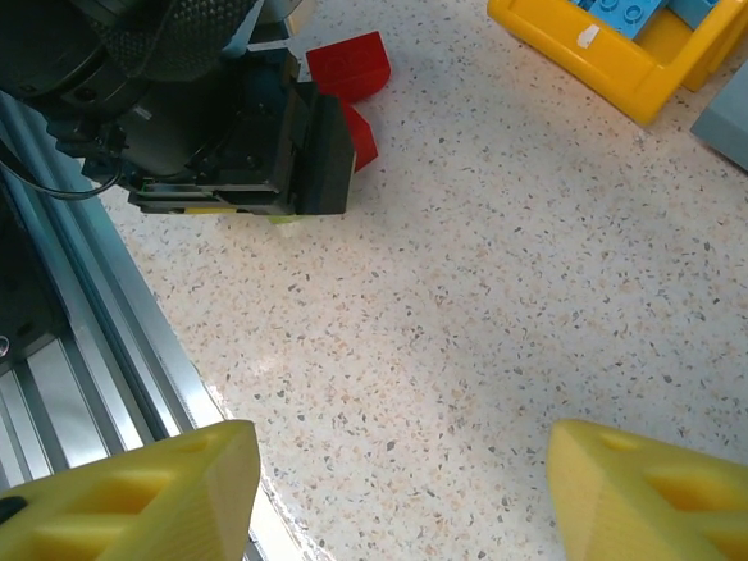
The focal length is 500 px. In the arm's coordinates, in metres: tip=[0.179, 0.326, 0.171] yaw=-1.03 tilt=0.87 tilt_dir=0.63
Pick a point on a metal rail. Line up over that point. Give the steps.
Metal rail: at (103, 381)
Spot straight below the gripper: (438, 462)
Error right in the image ~ -0.184 m
Error up in the image ~ 0.044 m
Image right, in the arm's axes = (cos(yaw), sin(yaw)) = (cos(-1.03), sin(-1.03)) = (0.515, -0.857)
Image up, in the arm's axes = (-sin(yaw), cos(yaw)) = (0.857, 0.515)
Move = error right * image right + error up * image up = -0.184 * (0.515, -0.857) + 0.044 * (0.857, 0.515) = (-0.057, 0.180) m
Target = tip + move = (0.179, 0.326) + (-0.057, 0.180) = (0.122, 0.506) m
Length of the move = sqrt((-0.057)**2 + 0.180**2) = 0.189 m
Already lined up (within 0.02 m)? 0.189 >= 0.02, so no
